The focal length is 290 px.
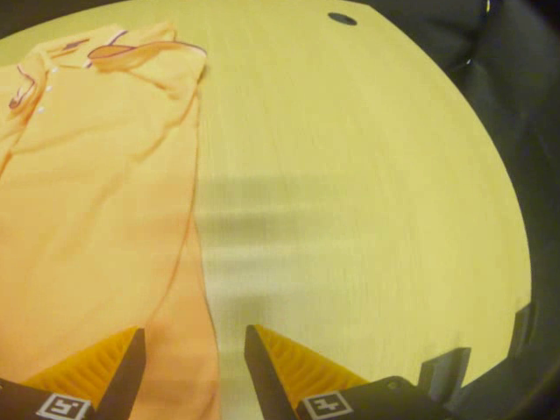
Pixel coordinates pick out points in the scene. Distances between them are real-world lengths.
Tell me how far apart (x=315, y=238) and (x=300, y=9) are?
458mm

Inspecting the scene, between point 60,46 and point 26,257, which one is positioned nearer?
point 26,257

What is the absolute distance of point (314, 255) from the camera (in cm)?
20.4

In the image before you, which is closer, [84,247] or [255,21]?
[84,247]

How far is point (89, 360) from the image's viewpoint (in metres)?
0.084

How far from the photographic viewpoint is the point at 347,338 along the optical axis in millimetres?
183

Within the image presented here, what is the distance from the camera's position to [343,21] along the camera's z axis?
0.383 m

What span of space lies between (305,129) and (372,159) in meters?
0.070

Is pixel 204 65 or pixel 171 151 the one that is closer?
pixel 171 151

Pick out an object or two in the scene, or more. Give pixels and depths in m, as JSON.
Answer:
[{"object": "table", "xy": [377, 196], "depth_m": 0.235}]

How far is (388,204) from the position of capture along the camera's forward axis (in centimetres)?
23.4

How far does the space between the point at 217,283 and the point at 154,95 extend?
0.213 m

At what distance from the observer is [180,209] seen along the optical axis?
0.197 meters

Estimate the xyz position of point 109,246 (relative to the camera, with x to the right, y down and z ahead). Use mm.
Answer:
(-120, 31, 173)

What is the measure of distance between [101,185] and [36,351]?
0.165 m

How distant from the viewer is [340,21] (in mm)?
381

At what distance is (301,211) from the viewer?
0.216m

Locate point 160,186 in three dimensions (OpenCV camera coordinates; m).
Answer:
(-0.090, -0.021, 0.200)
